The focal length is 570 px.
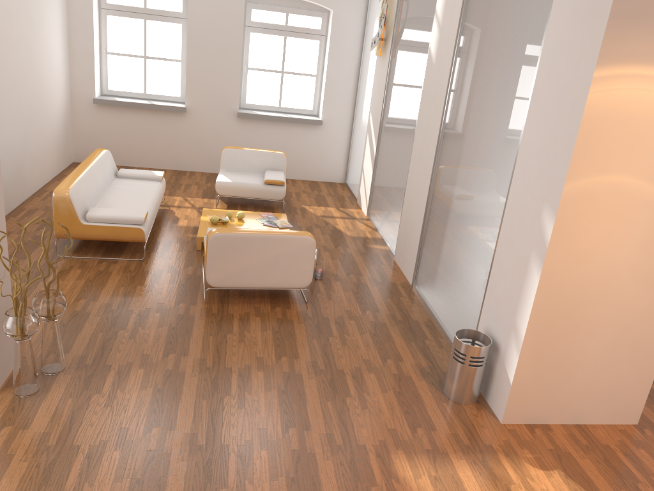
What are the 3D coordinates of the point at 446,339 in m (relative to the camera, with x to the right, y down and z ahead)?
(0.99, 0.78, 4.72)

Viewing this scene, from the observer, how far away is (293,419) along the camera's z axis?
3.51 metres

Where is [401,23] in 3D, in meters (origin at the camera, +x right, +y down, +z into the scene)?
(0.88, -2.62, 6.68)

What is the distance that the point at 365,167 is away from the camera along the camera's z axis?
7992 millimetres

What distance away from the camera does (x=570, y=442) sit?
11.8 ft

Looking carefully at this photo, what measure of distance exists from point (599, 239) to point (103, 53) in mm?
7707

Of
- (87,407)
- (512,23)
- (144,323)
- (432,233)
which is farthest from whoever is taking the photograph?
(432,233)

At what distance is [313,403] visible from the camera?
12.1 ft

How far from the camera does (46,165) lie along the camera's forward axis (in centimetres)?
749

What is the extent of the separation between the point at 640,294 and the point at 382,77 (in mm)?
4746

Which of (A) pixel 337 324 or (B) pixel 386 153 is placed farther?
(B) pixel 386 153

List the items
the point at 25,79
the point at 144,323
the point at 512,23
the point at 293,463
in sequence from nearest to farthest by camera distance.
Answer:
1. the point at 293,463
2. the point at 512,23
3. the point at 144,323
4. the point at 25,79

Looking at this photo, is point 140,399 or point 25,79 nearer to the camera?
point 140,399

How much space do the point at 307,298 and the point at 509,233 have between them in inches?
80.8

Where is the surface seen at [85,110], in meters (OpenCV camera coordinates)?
(-3.61, -2.02, 8.49)

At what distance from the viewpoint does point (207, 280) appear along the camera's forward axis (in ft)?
15.5

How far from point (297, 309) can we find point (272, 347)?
27.5 inches

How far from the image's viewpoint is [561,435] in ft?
12.0

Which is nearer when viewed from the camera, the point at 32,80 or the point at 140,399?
the point at 140,399

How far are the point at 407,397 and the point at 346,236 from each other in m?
3.27

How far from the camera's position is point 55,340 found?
3604 millimetres

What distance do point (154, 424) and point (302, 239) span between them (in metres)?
1.99

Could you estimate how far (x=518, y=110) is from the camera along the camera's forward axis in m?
3.76
